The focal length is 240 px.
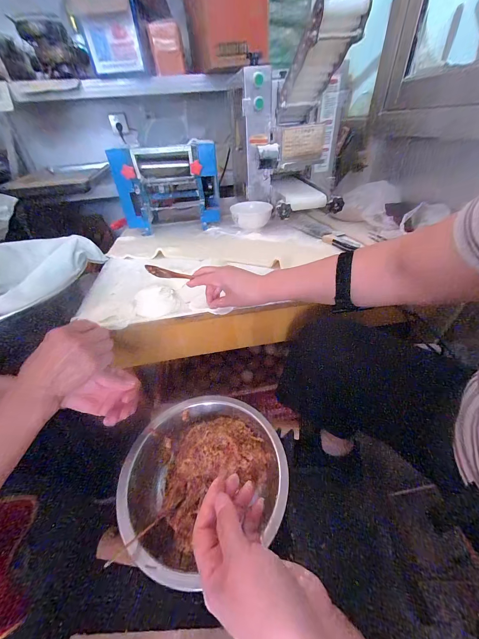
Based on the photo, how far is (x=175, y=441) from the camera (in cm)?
49.2

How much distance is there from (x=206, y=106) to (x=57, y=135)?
82.3 cm

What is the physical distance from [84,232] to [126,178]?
2.031ft

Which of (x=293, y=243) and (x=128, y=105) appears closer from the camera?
(x=293, y=243)

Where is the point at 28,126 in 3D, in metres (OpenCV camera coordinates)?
(-1.036, -0.945, 1.196)

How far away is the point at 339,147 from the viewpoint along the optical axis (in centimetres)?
91.2

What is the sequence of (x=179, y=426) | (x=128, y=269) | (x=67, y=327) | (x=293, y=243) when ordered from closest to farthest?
(x=67, y=327), (x=179, y=426), (x=128, y=269), (x=293, y=243)

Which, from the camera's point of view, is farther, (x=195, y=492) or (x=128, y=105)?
(x=128, y=105)

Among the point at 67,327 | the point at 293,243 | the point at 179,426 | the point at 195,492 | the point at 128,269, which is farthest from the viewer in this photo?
the point at 293,243

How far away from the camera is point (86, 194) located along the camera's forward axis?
1.04 meters

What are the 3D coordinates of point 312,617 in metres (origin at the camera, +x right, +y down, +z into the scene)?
(0.049, 0.201, 0.165)

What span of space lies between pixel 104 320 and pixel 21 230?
3.070 ft

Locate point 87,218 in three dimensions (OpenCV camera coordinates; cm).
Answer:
(-70.3, -46.7, 112.9)

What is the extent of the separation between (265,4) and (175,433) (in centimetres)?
135.4

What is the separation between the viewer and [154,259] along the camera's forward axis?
2.272 ft

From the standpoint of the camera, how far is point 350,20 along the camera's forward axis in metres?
0.48

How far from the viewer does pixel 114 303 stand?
527mm

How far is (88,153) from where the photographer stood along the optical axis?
1356 millimetres

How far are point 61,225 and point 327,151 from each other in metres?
1.14

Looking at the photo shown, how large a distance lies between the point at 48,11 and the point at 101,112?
0.31 meters

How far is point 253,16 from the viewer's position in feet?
2.94

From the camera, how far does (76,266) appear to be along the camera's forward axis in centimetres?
61.9

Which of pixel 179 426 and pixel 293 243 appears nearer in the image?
pixel 179 426
